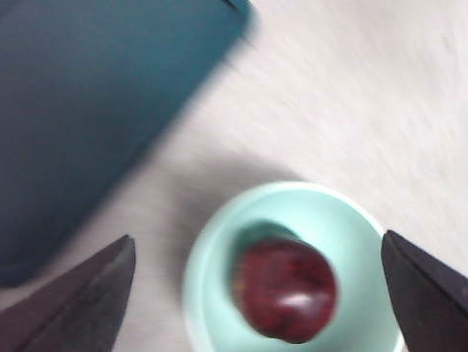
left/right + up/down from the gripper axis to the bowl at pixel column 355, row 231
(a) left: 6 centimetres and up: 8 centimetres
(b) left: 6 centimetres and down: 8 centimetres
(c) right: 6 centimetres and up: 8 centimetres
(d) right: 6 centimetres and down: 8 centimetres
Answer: d
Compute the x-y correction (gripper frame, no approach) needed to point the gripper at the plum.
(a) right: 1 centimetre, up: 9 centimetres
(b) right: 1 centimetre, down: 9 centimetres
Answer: b
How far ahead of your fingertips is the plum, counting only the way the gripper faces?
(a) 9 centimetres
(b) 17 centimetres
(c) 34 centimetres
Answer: a
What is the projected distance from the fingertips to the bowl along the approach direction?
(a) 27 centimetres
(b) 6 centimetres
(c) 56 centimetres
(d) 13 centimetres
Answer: d
